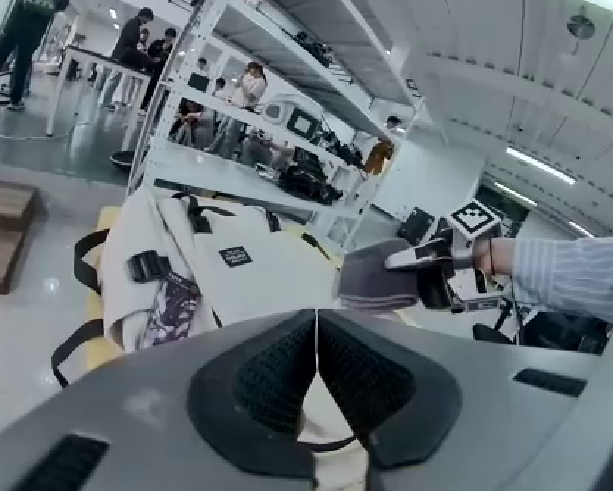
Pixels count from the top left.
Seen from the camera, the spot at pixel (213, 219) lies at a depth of 351mm.
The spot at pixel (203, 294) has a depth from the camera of 259mm.
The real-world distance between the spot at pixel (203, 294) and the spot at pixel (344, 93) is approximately 1424mm.
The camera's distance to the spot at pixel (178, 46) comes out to 871mm.
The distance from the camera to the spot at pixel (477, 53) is 1548mm.
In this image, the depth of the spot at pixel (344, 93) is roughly 1185mm.
